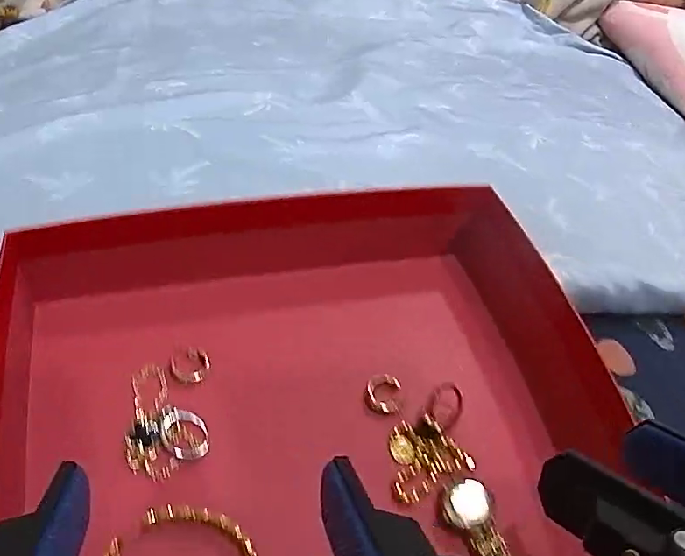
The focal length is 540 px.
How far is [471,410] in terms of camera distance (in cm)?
23.8

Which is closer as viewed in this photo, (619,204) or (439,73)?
(619,204)

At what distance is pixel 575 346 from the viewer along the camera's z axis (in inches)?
8.75

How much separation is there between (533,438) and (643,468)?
0.09m

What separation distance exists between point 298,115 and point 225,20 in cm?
39.0

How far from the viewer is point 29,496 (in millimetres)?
170

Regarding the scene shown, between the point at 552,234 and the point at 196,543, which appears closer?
the point at 196,543

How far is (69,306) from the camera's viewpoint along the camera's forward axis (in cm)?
23.6

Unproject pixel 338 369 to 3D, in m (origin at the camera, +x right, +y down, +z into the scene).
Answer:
(-0.001, 0.041, 0.241)

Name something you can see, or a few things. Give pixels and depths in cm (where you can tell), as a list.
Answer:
- gold chain (426, 453)
- red tray (535, 276): 24.7 cm
- light blue pillow (289, 111): 45.2 cm
- gold watch (469, 505): 19.8 cm

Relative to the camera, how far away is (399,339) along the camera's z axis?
259 millimetres

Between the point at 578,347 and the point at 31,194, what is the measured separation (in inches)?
12.77

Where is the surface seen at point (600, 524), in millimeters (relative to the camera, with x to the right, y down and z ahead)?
(63, 53, 105)

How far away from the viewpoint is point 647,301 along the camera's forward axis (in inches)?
13.24

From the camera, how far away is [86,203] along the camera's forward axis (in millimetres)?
304

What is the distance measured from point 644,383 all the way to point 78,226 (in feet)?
1.08

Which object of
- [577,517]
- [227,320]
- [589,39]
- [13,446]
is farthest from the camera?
[589,39]

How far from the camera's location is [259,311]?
0.835 feet
